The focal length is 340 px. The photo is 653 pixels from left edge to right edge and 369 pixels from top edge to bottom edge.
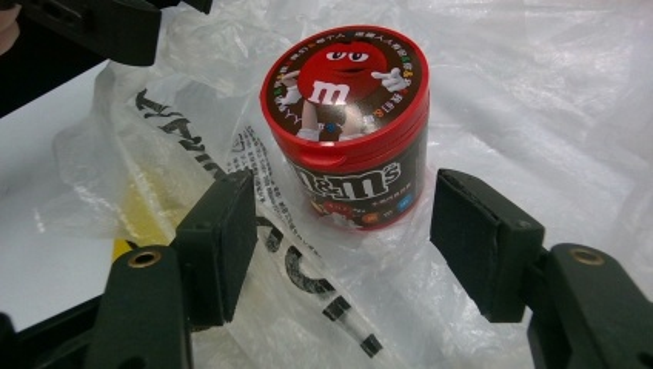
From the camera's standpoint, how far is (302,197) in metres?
0.185

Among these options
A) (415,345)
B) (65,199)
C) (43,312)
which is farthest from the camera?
(65,199)

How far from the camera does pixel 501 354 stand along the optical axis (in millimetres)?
128

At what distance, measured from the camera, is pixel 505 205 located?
0.253ft

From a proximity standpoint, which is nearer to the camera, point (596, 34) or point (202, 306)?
point (202, 306)

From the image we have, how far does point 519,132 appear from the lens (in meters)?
0.183

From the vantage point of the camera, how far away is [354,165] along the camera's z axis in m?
0.119

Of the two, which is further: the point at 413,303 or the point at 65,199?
the point at 65,199

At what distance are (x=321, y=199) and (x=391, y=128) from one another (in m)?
0.053

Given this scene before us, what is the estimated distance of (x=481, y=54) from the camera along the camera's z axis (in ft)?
0.731

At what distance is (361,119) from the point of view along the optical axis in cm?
11.3

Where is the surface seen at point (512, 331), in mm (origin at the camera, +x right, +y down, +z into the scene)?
(74, 59, 132)

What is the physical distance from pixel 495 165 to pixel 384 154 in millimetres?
90

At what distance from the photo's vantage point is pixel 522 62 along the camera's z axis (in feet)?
0.692

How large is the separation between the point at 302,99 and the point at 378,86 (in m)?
0.028

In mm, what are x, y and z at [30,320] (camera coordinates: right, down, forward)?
(-173, 80, 195)

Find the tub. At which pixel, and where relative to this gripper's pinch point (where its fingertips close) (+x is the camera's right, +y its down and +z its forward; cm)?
(347, 122), offset (-0.2, -2.8, 0.1)

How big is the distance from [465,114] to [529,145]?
3.8 cm
